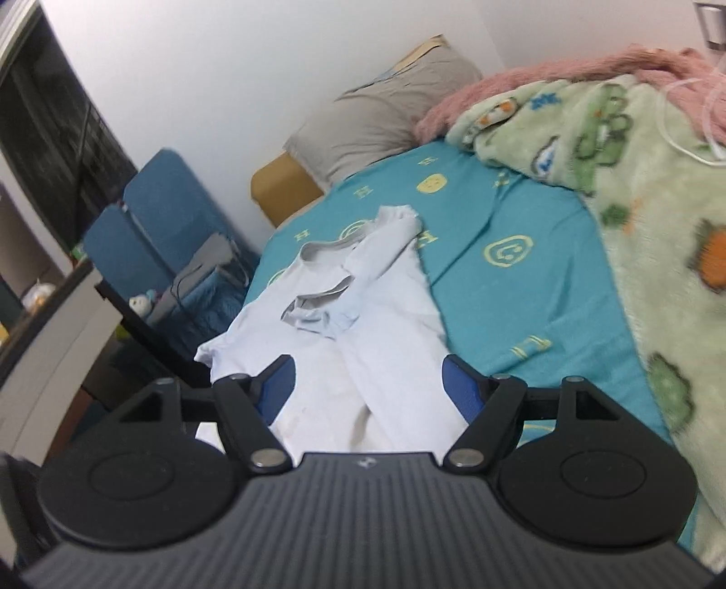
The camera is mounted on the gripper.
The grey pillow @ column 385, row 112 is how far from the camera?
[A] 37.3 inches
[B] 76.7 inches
A
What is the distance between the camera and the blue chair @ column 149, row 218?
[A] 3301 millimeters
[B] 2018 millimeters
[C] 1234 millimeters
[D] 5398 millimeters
C
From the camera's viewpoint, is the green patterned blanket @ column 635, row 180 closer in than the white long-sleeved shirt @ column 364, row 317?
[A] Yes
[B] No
A
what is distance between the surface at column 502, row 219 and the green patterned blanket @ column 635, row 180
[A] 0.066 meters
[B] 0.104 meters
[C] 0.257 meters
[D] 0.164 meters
C
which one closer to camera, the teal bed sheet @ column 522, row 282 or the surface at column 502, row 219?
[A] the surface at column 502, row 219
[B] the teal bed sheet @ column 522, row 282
B
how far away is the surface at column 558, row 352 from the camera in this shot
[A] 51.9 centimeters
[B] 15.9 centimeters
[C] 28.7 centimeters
C
